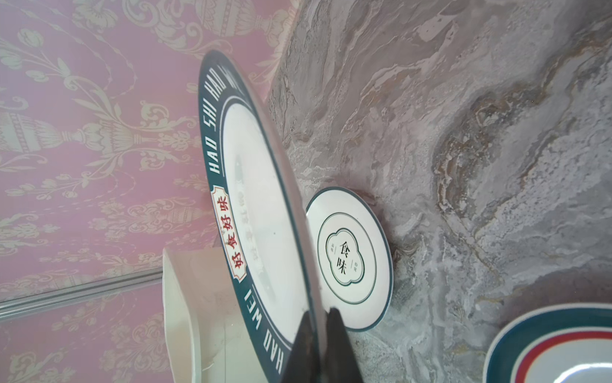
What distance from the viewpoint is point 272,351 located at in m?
0.16

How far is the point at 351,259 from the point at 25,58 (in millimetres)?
524

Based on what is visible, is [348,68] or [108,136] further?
[108,136]

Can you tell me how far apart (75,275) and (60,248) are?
0.16 meters

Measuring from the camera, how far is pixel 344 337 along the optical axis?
0.08 metres

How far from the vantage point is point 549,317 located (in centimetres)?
16.7

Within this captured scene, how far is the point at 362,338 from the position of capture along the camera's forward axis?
342mm

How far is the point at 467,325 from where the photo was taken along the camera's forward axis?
0.753 feet

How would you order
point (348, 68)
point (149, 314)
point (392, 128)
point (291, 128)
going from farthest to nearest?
point (149, 314), point (291, 128), point (348, 68), point (392, 128)

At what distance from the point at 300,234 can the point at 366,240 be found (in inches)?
10.37

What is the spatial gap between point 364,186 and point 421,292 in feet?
0.42

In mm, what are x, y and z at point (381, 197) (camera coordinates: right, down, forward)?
(93, 6, 301)

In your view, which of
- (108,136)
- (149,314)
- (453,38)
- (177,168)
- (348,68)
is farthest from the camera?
(149,314)

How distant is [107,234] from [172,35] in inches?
22.02

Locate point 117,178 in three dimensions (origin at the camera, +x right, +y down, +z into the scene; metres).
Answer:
(-0.418, -0.028, 0.581)

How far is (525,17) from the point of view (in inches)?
6.93

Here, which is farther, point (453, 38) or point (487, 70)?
point (453, 38)

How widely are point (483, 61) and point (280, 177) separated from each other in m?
0.23

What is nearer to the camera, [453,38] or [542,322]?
[542,322]

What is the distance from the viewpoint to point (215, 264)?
545 millimetres

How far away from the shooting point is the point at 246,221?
0.623 ft

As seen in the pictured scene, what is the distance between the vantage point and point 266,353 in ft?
0.55

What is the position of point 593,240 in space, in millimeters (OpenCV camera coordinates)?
(194, 31, 157)
